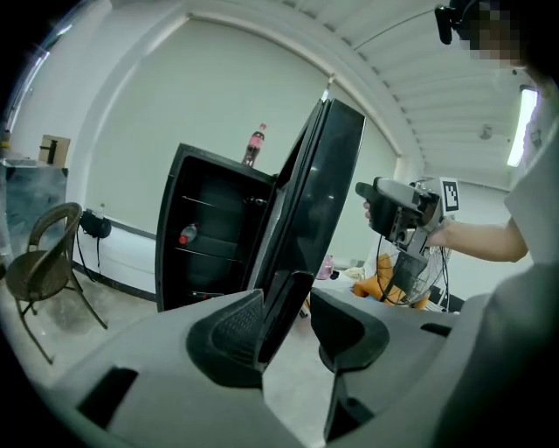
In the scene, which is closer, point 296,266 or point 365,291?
point 296,266

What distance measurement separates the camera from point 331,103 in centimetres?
8.4

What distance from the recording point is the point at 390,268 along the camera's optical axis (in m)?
1.571

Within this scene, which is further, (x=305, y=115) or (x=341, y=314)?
(x=305, y=115)

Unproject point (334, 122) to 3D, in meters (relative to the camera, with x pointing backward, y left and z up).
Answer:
(-0.088, -0.042, 0.083)

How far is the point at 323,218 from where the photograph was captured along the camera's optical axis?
0.098 m

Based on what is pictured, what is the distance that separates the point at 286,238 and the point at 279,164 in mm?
1077

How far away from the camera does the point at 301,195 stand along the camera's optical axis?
0.095 metres

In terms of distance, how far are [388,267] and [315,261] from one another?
2162 mm

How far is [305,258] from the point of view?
0.333 feet

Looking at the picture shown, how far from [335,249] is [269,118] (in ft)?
5.157

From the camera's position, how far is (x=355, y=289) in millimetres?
1520

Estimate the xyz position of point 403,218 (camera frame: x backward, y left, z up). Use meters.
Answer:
(-0.190, -0.217, 0.010)

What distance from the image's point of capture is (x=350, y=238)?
1652 millimetres

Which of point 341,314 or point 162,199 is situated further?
point 162,199

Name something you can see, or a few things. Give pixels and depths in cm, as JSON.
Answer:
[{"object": "bottle", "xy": [254, 146], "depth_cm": 52.0}, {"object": "door", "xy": [319, 174], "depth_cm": 9.4}]

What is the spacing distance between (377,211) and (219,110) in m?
1.181

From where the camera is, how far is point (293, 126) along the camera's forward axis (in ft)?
3.288
